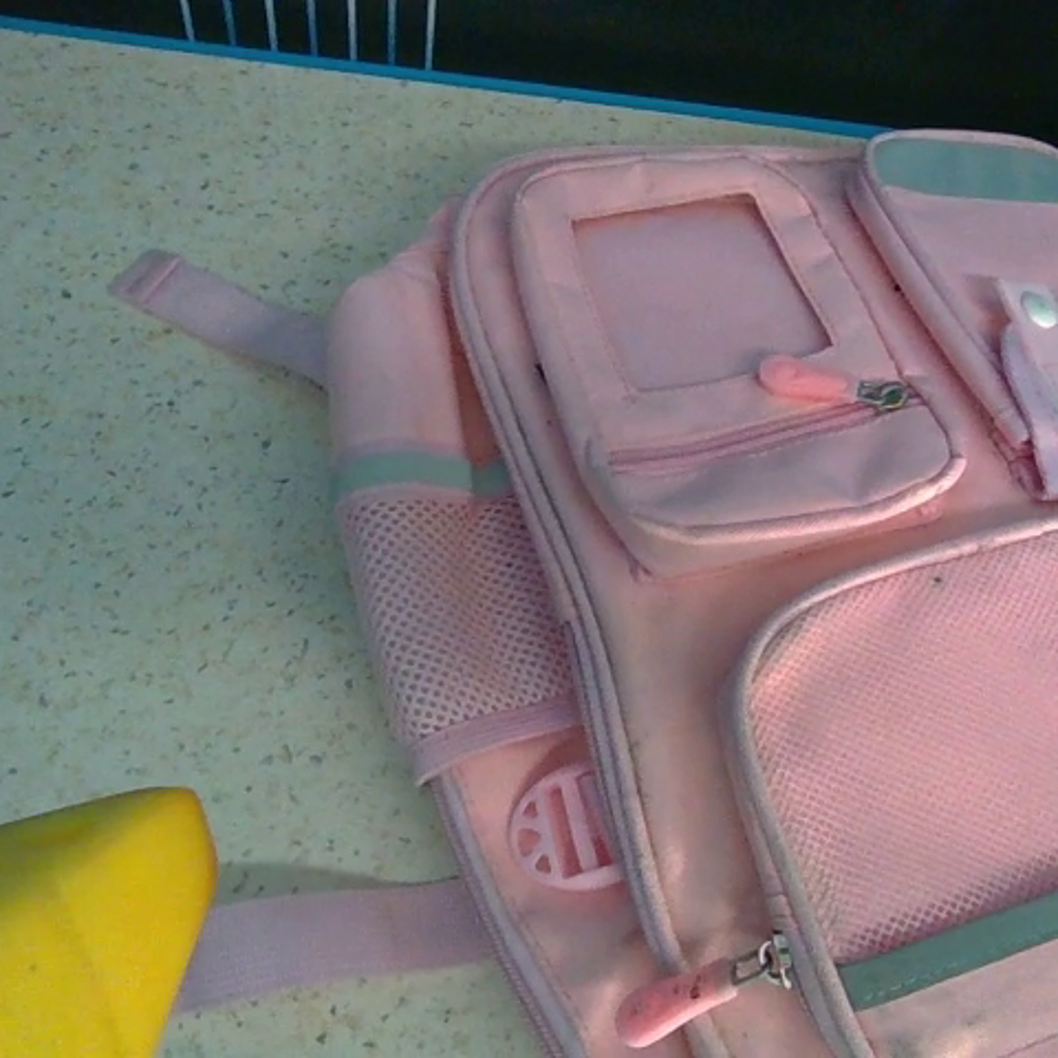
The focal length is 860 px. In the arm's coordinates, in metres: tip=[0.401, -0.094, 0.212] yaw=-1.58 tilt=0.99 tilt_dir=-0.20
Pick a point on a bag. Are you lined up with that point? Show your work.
Bag: pixel (825, 519)
Spot straight below the gripper: (475, 923)
Gap right in the picture ≈ 0.077 m
Gap up in the picture ≈ 0.099 m
Picture right, in the arm's axes = (cos(yaw), sin(yaw)) = (cos(-1.58), sin(-1.58)) = (-0.009, -1.000)
Picture up, in the arm's axes = (-sin(yaw), cos(yaw)) = (1.000, -0.009)
Move = gap right × picture right + gap up × picture up = 0.077 × (-0.009, -1.000) + 0.099 × (1.000, -0.009) = (0.098, -0.078) m
Target = tip + move = (0.401, -0.094) + (0.098, -0.078) = (0.499, -0.172) m
Length of the move = √(0.098² + (-0.078)²) = 0.125 m
Lined up (within 0.02 m)? 0.125 ≥ 0.02, so no
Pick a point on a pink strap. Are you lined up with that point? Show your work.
Pink strap: pixel (164, 285)
Spot straight below the gripper: (475, 923)
Gap right in the picture ≈ -0.138 m
Gap up in the picture ≈ 0.224 m
Picture right, in the arm's axes = (cos(yaw), sin(yaw)) = (cos(-1.58), sin(-1.58)) = (-0.009, -1.000)
Picture up, in the arm's axes = (-sin(yaw), cos(yaw)) = (1.000, -0.009)
Move = gap right × picture right + gap up × picture up = -0.138 × (-0.009, -1.000) + 0.224 × (1.000, -0.009) = (0.225, 0.136) m
Target = tip + move = (0.401, -0.094) + (0.225, 0.136) = (0.626, 0.042) m
Length of the move = √(0.225² + 0.136²) = 0.263 m
Lined up (within 0.02 m)? 0.263 ≥ 0.02, so no
